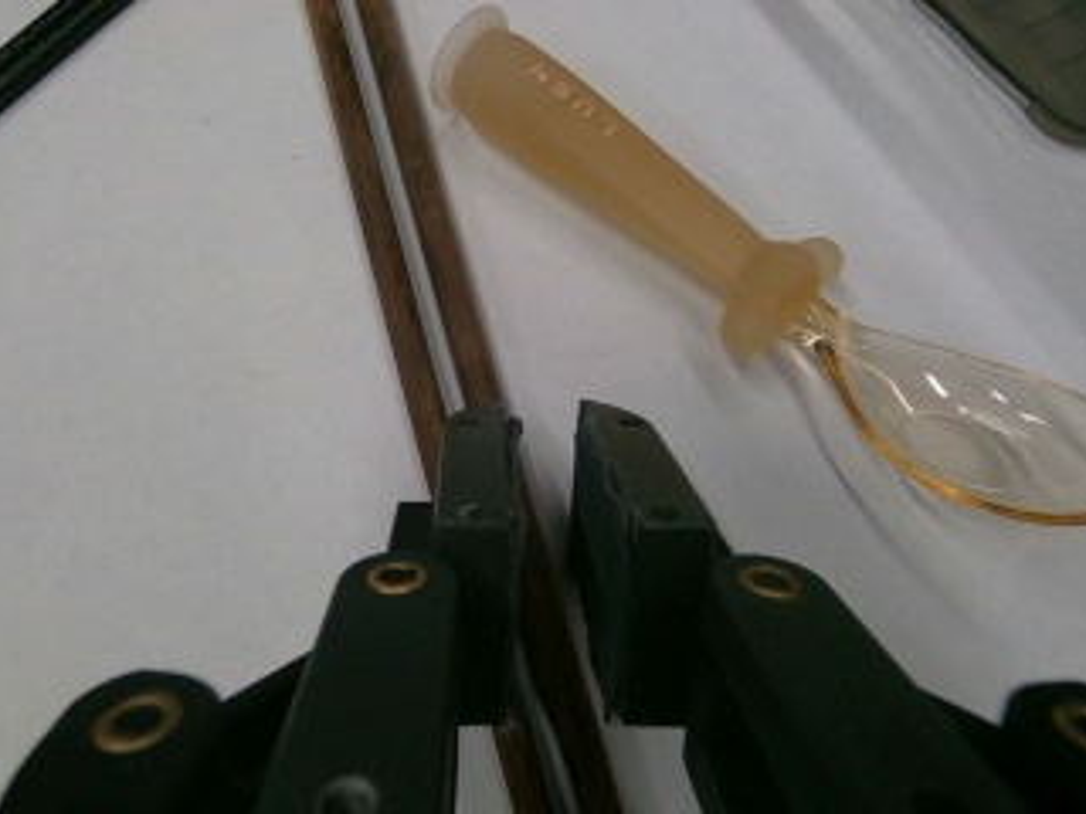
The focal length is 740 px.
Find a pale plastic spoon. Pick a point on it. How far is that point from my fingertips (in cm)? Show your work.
Where the fingertips would meet: at (525, 450), depth ≈ 11.2 cm
Pale plastic spoon: at (1019, 449), depth ≈ 11.5 cm
Forward = object depth - fingertip depth = 11.5 - 11.2 = 0.3 cm
Right of the fingertips ≈ 7.8 cm
Down from the fingertips ≈ 0.0 cm
Straight-line distance = √(forward² + right² + down²) = √(0.3² + 7.8² + 0.0²) = 7.8 cm
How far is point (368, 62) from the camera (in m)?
0.156
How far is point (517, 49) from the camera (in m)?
0.136
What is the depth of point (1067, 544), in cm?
11.0
